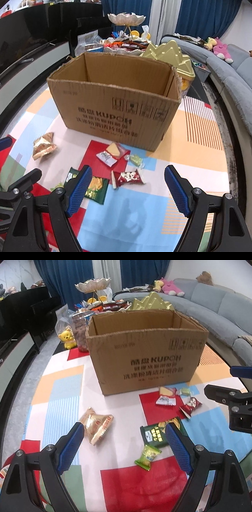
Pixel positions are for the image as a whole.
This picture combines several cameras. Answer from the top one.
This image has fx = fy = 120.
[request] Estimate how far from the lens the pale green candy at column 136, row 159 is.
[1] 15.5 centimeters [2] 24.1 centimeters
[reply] [2]
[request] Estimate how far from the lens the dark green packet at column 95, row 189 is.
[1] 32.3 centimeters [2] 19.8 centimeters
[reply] [2]
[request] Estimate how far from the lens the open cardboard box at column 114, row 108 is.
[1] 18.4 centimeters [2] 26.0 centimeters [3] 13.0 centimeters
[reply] [1]
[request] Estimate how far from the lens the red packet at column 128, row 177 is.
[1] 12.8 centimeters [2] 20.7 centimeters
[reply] [2]
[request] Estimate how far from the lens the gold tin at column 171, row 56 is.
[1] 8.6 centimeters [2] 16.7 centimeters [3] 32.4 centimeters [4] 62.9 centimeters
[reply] [3]
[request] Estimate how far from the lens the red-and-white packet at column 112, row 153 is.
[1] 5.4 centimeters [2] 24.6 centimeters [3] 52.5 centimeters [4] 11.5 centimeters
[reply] [2]
